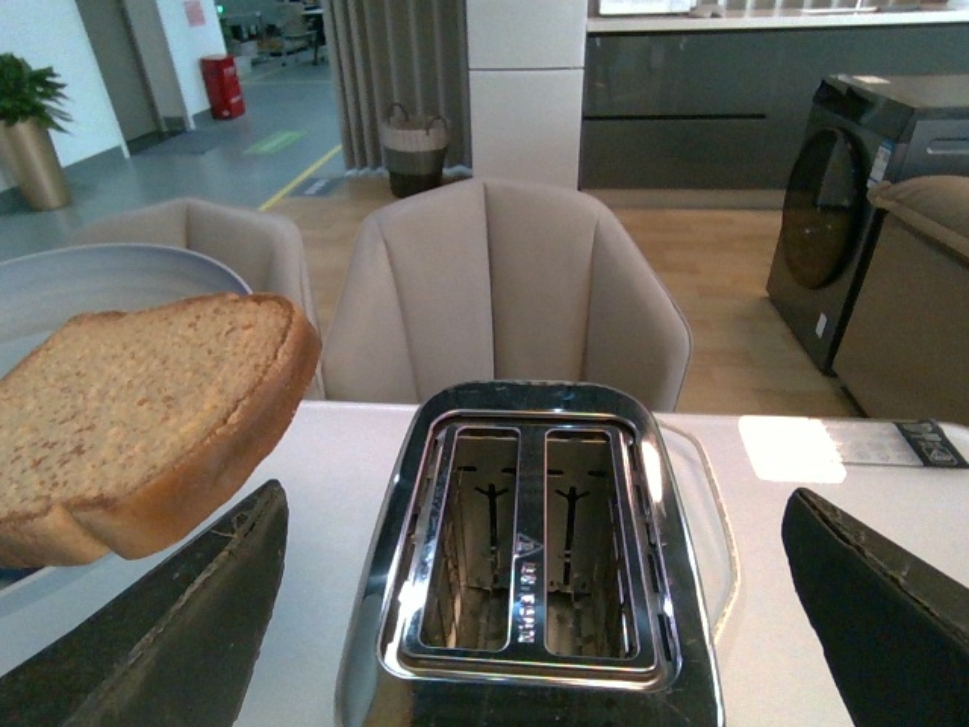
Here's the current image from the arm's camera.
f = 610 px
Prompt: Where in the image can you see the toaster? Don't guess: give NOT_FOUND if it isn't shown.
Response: (530, 562)

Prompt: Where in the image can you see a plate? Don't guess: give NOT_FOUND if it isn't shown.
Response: (91, 279)

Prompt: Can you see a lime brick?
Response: no

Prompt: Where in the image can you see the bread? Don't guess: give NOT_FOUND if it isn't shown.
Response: (138, 417)

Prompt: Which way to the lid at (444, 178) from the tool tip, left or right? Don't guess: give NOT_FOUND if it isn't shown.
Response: NOT_FOUND

